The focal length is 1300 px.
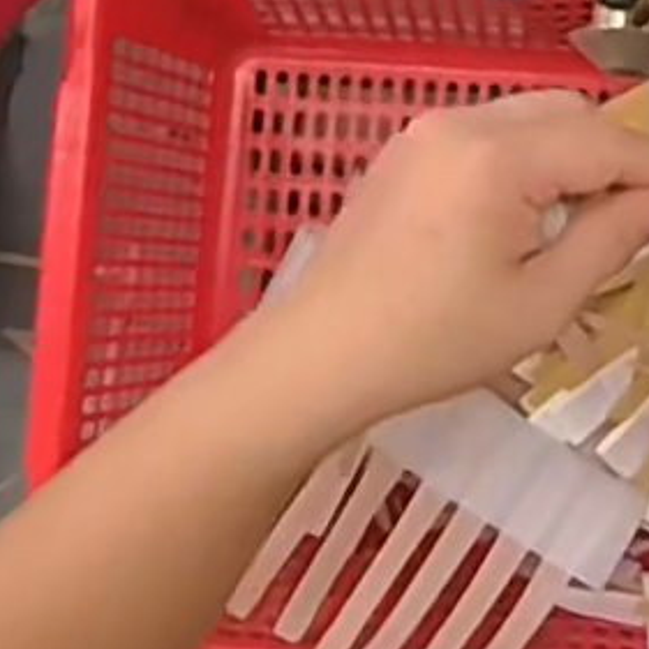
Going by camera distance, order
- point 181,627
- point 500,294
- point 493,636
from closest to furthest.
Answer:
point 500,294 → point 181,627 → point 493,636

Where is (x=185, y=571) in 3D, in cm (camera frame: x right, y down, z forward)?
(-3.8, 6.9, 38.5)

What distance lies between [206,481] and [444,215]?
9.9 centimetres

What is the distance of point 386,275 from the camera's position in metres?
0.354

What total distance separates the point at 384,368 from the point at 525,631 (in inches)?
9.53

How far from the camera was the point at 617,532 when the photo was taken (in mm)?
586

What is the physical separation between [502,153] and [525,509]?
0.950ft

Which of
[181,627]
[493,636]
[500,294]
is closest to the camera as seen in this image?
[500,294]

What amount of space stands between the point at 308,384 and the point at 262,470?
3.0 cm

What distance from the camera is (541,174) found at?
1.140 feet

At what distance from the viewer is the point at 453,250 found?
13.69 inches

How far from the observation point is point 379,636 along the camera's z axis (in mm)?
558

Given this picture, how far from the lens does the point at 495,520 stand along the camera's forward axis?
595mm

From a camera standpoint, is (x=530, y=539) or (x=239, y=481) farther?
(x=530, y=539)

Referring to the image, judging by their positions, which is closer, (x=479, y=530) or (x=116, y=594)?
(x=116, y=594)

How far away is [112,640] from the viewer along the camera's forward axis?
0.383 meters

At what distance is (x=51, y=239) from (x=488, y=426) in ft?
0.706

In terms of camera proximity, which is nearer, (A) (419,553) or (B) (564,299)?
(B) (564,299)

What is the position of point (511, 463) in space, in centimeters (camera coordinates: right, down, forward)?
(8.7, 6.4, 60.8)

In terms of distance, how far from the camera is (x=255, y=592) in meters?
0.598

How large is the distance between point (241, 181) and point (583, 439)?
0.702 ft

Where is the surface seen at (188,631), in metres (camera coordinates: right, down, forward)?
(-0.039, 0.089, 0.404)

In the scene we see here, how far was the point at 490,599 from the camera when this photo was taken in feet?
1.876
